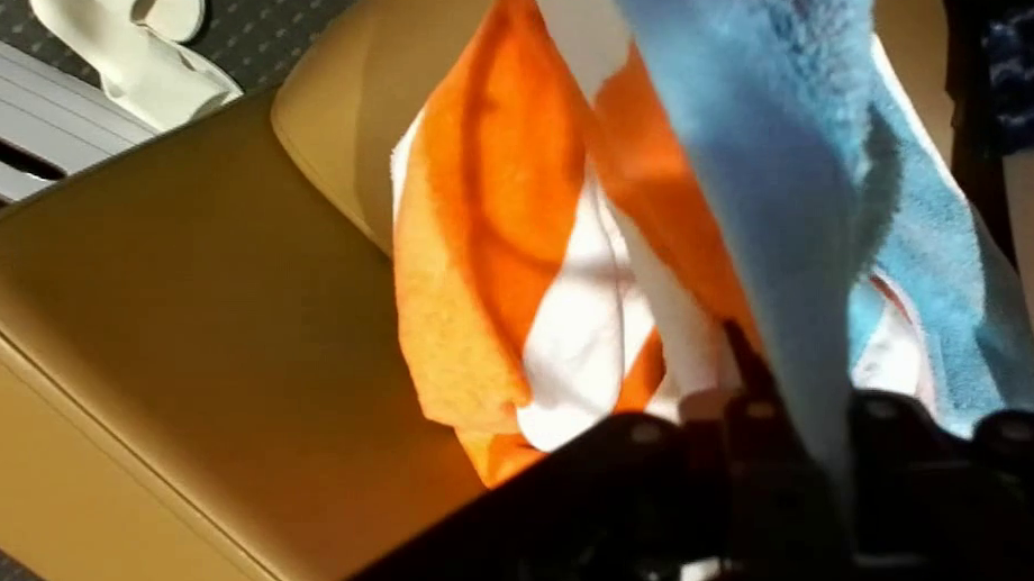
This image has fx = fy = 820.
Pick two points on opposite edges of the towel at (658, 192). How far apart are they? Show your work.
True size: about 32.3 cm
Edge pixels: (395, 192), (960, 192)
Size in pixels = 960 - 395 = 565 px
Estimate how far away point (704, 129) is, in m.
0.145
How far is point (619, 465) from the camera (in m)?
0.112
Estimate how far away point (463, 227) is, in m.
0.419
